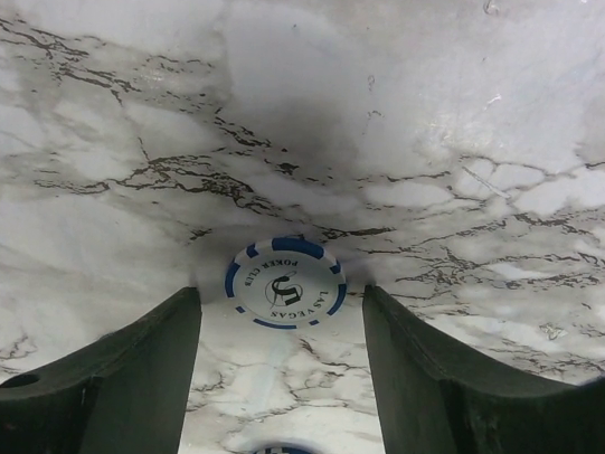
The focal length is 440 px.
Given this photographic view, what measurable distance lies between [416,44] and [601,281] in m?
0.104

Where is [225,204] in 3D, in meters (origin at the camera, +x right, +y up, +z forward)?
(-0.023, 0.007, 0.128)

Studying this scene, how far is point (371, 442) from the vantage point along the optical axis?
0.700ft

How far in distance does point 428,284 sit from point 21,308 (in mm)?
146

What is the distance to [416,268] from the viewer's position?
142mm

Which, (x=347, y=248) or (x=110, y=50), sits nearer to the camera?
(x=110, y=50)

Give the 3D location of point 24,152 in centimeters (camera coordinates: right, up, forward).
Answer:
(-7.6, 2.0, 11.9)

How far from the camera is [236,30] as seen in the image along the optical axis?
10.0 centimetres

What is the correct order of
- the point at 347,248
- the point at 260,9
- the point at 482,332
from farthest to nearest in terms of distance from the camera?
1. the point at 482,332
2. the point at 347,248
3. the point at 260,9

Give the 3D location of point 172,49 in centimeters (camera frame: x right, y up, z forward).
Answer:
(-3.0, 4.1, 10.2)

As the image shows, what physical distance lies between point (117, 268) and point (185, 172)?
4.7cm

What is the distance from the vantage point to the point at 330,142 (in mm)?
116

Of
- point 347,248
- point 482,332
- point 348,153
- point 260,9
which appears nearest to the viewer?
point 260,9

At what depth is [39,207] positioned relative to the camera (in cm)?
13.1

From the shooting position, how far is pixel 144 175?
0.123 meters

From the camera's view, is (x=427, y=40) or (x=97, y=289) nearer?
(x=427, y=40)

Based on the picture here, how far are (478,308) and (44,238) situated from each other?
0.147 m

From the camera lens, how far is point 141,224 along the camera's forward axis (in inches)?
5.26

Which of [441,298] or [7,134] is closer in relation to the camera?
[7,134]

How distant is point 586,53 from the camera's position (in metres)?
0.101

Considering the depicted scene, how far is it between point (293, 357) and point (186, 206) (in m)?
0.078

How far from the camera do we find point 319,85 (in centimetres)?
10.7

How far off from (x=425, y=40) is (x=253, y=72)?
0.040 m
